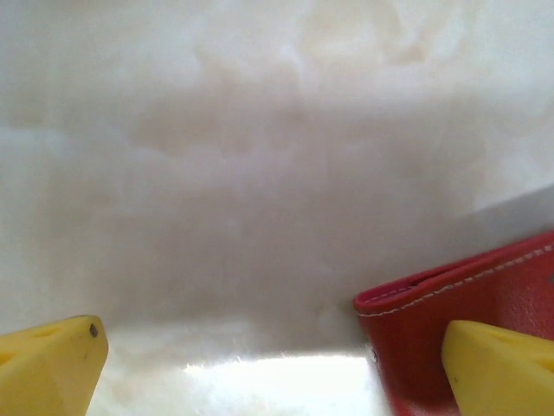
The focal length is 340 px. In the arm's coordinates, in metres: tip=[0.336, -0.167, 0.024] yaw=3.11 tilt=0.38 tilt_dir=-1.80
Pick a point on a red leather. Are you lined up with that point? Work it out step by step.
Red leather: at (414, 347)
Going straight down, the gripper lands at: (271, 319)
Gap right in the picture ≈ 0.040 m
Gap up in the picture ≈ -0.005 m
Picture right, in the arm's axes = (cos(yaw), sin(yaw)) = (cos(3.11), sin(3.11)) = (-1.000, 0.032)
Picture up, in the arm's axes = (-sin(yaw), cos(yaw)) = (-0.032, -1.000)
Move = gap right × picture right + gap up × picture up = 0.040 × (-1.000, 0.032) + (-0.005) × (-0.032, -1.000) = (-0.040, 0.006) m
Goal = tip + move = (0.336, -0.167) + (-0.040, 0.006) = (0.296, -0.161) m
Length of the move = √((-0.040)² + 0.006²) = 0.040 m
Lined up (within 0.02 m)? 0.040 ≥ 0.02, so no
